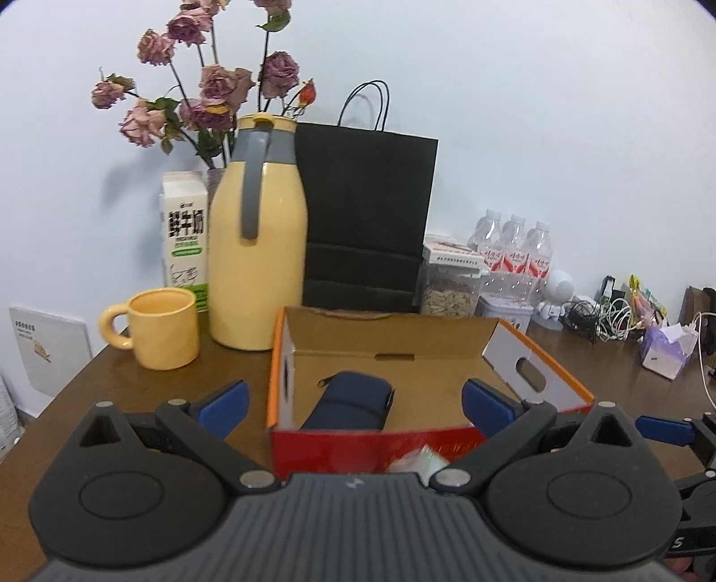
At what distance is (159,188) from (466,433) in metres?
0.700

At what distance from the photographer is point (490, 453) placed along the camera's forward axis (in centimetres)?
6.7

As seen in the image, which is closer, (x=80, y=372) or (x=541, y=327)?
(x=80, y=372)

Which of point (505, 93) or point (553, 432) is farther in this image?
point (505, 93)

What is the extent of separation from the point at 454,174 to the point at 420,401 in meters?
0.456

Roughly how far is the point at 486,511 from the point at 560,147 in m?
0.796

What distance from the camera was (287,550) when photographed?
0.040 meters

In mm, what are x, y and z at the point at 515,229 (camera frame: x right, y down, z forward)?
(336, -146, 637)

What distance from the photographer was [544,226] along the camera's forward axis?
62.6 centimetres

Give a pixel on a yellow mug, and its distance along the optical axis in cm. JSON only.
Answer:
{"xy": [161, 327], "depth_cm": 34.3}

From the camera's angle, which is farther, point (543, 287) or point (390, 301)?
point (543, 287)

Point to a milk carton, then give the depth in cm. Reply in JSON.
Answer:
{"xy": [185, 233], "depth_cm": 46.6}

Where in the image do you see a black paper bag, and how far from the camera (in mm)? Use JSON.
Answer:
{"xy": [367, 215], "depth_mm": 533}

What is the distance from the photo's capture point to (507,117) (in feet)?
1.876

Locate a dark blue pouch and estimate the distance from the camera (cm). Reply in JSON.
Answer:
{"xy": [349, 403], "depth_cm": 31.6}

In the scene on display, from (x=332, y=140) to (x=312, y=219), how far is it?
135 millimetres

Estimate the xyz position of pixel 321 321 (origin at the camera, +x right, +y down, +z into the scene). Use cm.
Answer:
(-4.5, 2.9, 43.5)

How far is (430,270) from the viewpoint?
1.813ft

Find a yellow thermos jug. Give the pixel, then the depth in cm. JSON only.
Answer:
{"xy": [257, 251], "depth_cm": 39.4}

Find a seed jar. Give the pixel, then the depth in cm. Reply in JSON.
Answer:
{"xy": [450, 287], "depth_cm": 56.3}

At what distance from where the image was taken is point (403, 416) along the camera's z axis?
35.5 cm

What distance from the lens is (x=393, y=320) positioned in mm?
451

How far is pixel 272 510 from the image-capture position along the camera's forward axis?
0.049m
